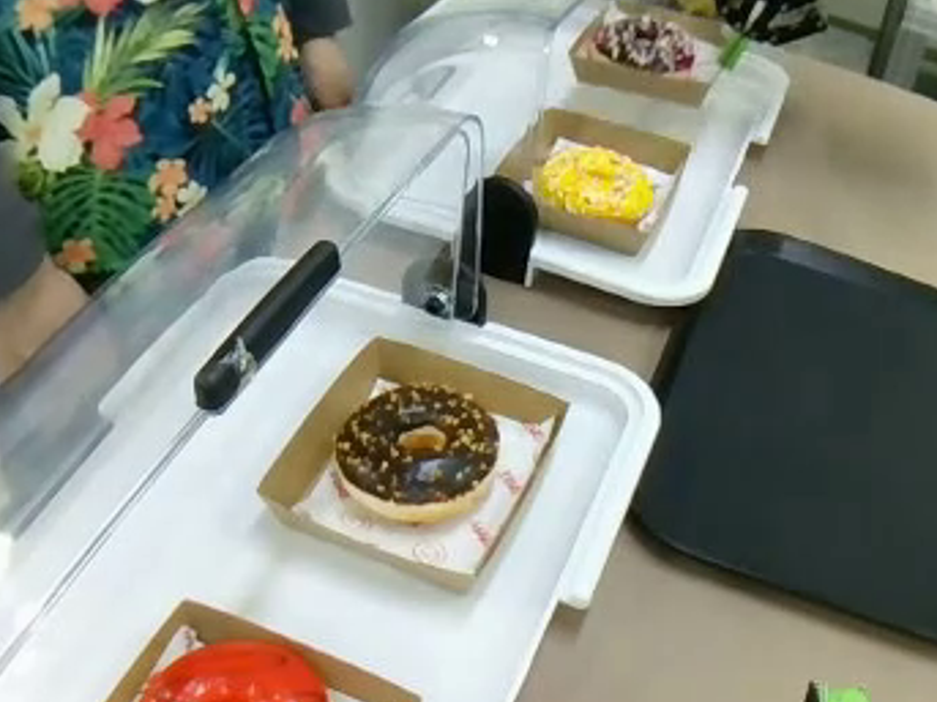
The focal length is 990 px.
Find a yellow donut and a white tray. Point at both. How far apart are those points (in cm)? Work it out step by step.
Yellow donut: pixel (583, 181), depth ≈ 74.4 cm
White tray: pixel (200, 539), depth ≈ 53.0 cm
Difference across the image ≈ 34.3 cm
Depth difference = 74.4 - 53.0 = 21.4 cm
Straight-line distance = sqrt(difference across the image^2 + depth difference^2) = sqrt(34.3^2 + 21.4^2) = 40.4 cm
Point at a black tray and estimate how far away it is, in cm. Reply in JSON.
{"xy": [840, 454], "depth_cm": 61.9}
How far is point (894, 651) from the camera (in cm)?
51.8
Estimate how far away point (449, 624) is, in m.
0.51
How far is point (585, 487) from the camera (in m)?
0.57
